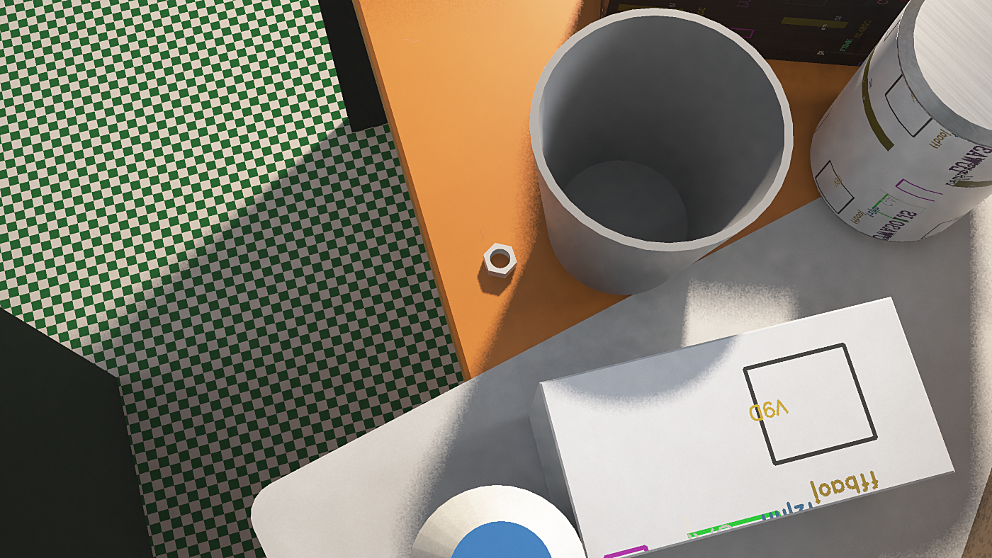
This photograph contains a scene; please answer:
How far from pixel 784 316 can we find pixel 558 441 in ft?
0.47

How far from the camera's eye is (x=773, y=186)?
363 mm

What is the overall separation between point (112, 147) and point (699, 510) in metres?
1.05

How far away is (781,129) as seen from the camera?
372 mm

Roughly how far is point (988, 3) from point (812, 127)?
114mm

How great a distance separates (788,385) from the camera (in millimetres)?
378

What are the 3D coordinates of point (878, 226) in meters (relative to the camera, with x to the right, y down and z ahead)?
(0.164, -0.023, 0.454)

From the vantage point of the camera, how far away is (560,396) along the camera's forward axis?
1.229 feet

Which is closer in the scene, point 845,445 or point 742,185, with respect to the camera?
point 845,445

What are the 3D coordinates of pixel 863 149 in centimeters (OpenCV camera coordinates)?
(14.6, -5.1, 42.1)

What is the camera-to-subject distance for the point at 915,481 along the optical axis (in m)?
0.37

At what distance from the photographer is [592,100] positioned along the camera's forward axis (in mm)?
421

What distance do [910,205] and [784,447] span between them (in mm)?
123

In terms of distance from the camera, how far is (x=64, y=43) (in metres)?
1.28

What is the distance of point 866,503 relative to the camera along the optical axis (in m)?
0.44

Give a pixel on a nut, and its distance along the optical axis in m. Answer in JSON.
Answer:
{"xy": [503, 251], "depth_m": 0.460}

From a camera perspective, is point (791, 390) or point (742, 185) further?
point (742, 185)

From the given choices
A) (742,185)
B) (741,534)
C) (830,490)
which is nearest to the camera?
(830,490)
